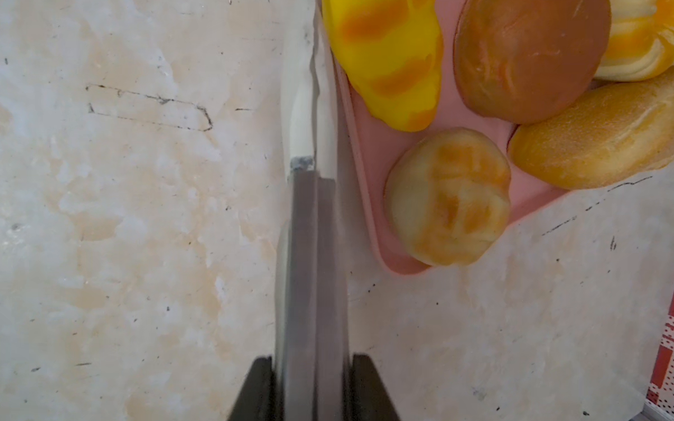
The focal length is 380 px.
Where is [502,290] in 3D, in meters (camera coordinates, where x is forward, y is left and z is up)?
(0.346, -0.139, -0.061)

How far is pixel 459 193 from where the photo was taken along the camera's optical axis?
21.7 centimetres

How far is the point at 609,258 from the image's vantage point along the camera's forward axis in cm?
40.7

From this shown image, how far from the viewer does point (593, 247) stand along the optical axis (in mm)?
387

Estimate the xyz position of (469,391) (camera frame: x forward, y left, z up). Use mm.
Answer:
(378, -119, -153)

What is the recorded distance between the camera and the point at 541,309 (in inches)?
15.11

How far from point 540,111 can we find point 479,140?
38 mm

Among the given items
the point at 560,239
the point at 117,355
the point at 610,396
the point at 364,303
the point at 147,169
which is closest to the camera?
the point at 147,169

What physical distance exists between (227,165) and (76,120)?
0.072m

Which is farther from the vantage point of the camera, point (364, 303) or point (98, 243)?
point (364, 303)

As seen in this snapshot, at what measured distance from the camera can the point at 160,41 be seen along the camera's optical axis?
16.1cm

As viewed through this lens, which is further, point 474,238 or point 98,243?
point 474,238

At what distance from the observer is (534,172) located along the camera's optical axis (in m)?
0.277

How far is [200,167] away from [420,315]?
203mm

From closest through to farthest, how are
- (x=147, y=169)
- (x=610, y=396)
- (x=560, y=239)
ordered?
(x=147, y=169), (x=560, y=239), (x=610, y=396)

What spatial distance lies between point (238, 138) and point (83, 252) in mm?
94

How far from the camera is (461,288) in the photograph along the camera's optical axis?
12.62 inches

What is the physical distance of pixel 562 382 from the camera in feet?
1.483

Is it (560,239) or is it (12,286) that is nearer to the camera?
(12,286)

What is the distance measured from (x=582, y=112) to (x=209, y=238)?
9.74 inches

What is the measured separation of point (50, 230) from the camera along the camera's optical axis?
0.556 feet

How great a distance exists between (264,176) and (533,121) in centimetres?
16.6

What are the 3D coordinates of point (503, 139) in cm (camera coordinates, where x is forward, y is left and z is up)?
(27.8, -11.7, 4.9)
